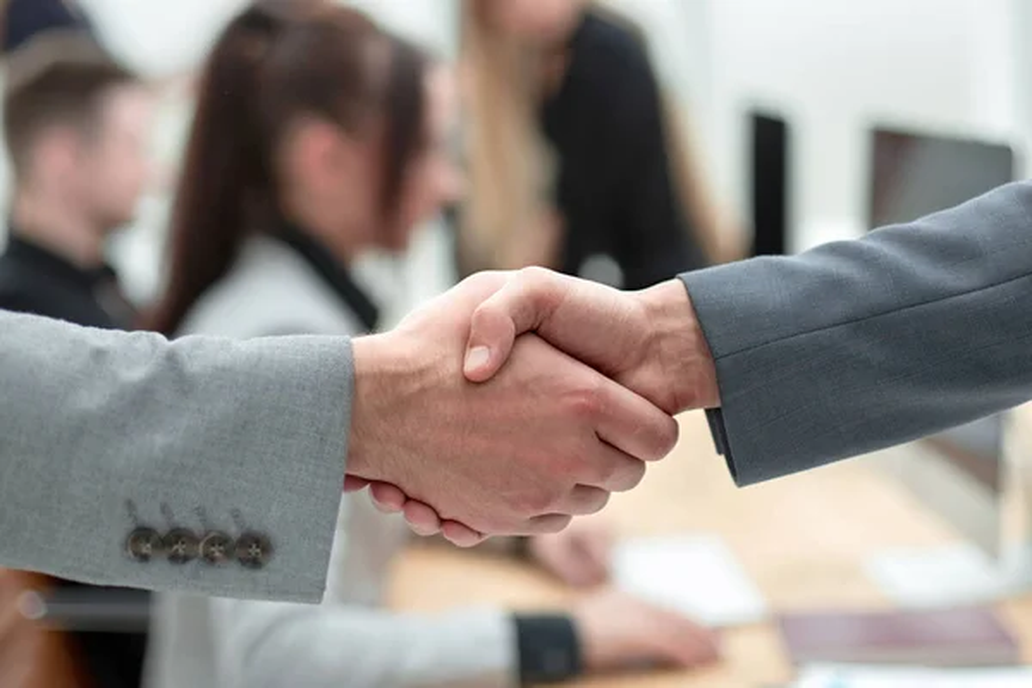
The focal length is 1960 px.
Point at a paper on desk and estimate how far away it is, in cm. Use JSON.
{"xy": [688, 578], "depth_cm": 243.8}
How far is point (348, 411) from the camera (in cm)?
179.4
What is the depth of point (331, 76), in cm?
237.9
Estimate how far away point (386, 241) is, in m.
2.544
